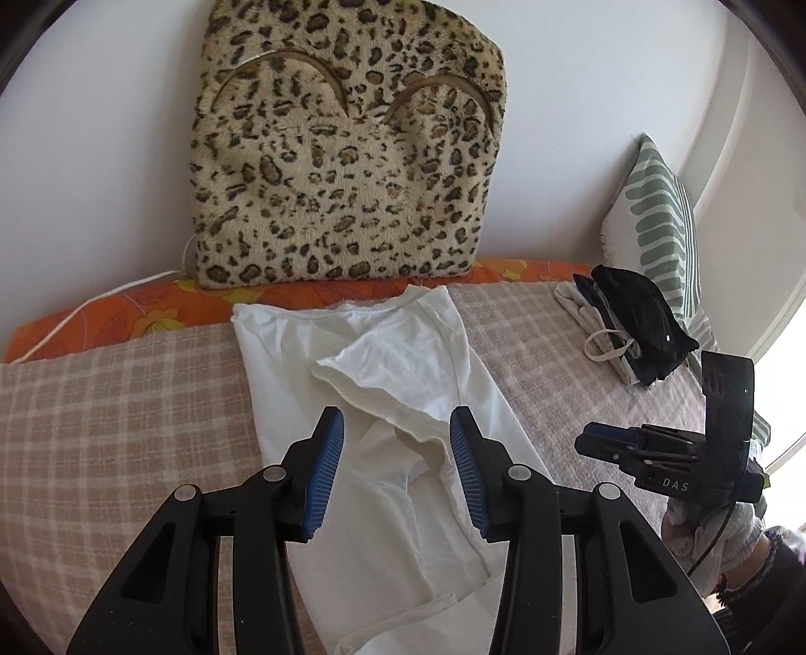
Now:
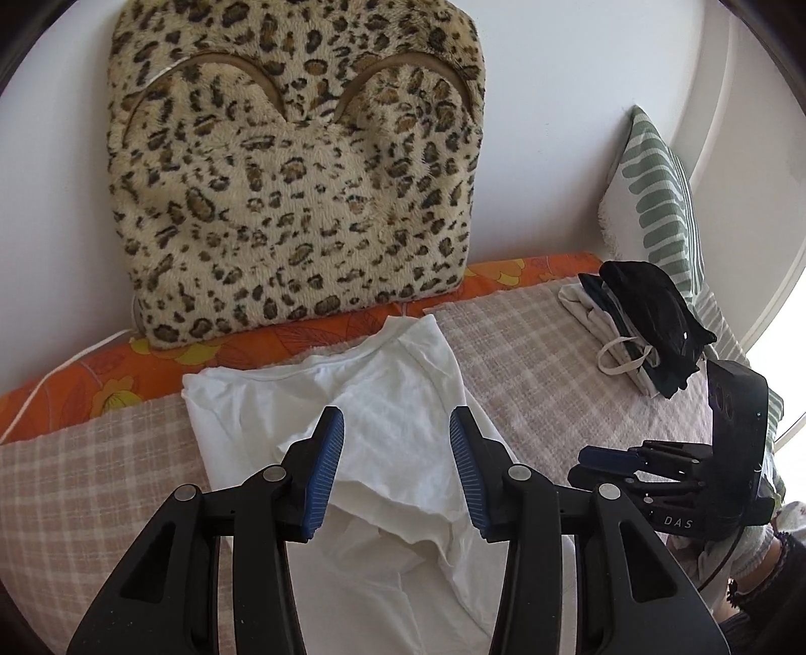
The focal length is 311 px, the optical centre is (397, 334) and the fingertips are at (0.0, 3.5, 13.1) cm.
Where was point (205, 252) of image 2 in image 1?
[267, 209]
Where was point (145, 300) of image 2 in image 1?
[205, 242]
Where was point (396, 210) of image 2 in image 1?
[424, 199]
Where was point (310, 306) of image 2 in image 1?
[345, 268]
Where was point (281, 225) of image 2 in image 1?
[332, 198]
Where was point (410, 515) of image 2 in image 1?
[421, 420]
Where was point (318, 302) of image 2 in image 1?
[353, 265]
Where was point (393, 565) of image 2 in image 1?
[403, 465]
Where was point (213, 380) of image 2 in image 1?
[260, 310]
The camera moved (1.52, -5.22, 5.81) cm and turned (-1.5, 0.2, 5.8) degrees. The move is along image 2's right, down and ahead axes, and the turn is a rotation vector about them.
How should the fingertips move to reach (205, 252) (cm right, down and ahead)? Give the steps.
Match in image 1: (267, 209)
Lens distortion: too large to triangulate
Depth by eye ≈ 22.4 cm
Right of the camera ≈ -16.5 cm
Down from the camera ≈ -7.1 cm
From the fingertips = (right, down, depth) - fingertips = (-16.5, -7.1, 22.4) - (0.0, 3.5, 13.1) = (-16.5, -10.6, 9.3) cm
Is that point where the fingertips would close? no
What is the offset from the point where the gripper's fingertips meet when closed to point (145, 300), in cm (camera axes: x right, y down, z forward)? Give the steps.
Match in image 1: (205, 242)
Lens distortion: too large to triangulate
Depth by eye ≈ 21.1 cm
Right of the camera ≈ -22.7 cm
Down from the camera ≈ -3.0 cm
From the fingertips = (right, down, depth) - fingertips = (-22.7, -3.0, 21.1) - (0.0, 3.5, 13.1) = (-22.7, -6.5, 8.0) cm
Is that point where the fingertips would close? no
